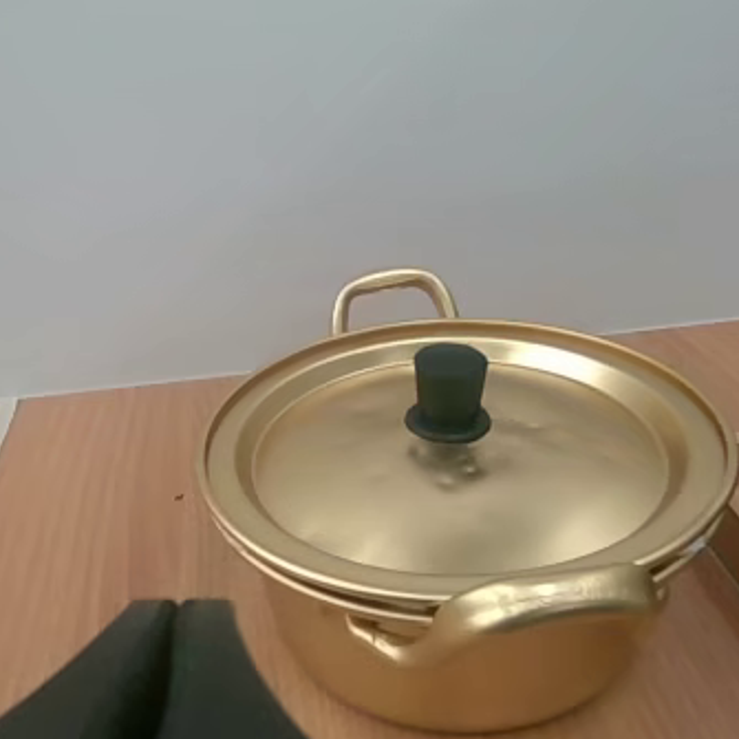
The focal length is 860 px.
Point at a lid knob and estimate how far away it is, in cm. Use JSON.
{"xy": [448, 369], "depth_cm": 26.8}
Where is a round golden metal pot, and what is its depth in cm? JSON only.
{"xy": [464, 587], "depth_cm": 21.3}
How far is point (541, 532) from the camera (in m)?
0.238
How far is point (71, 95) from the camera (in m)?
0.416
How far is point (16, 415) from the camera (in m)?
0.478
